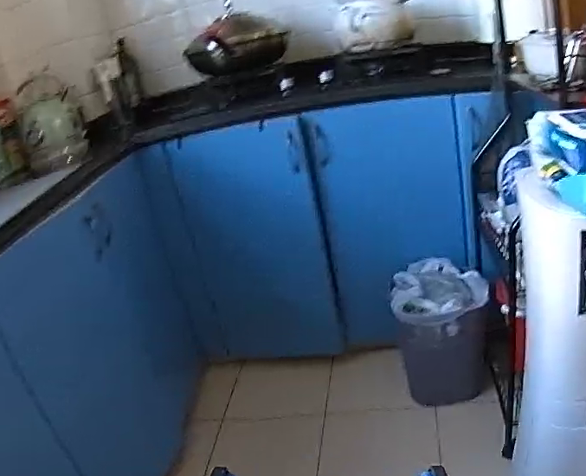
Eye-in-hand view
the small grey bin at (441, 339) z distance from camera (feet):
4
the spot at pixel (472, 69) depth from viewpoint (feet):
4
the spot at pixel (360, 25) distance from viewpoint (feet):
5
the spot at pixel (401, 246) camera depth (feet):
5
